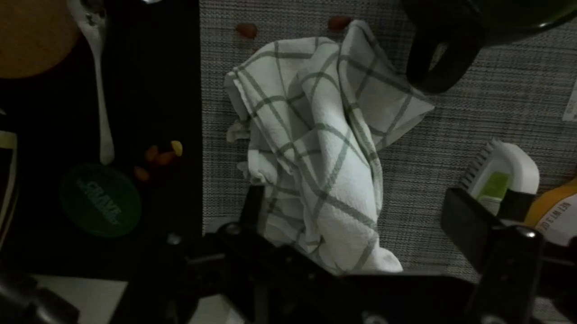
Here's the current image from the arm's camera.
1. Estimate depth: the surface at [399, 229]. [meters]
About 0.349 meters.
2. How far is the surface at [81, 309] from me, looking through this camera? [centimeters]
Roughly 42.2 centimeters from the viewpoint.
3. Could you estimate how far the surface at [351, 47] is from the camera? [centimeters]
Roughly 24.6 centimeters from the viewpoint.
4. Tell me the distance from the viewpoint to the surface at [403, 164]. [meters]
The camera is 0.320 meters from the surface at [403, 164].
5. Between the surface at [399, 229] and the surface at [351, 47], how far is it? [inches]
approx 7.9 inches
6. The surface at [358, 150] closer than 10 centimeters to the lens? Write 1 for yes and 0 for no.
0
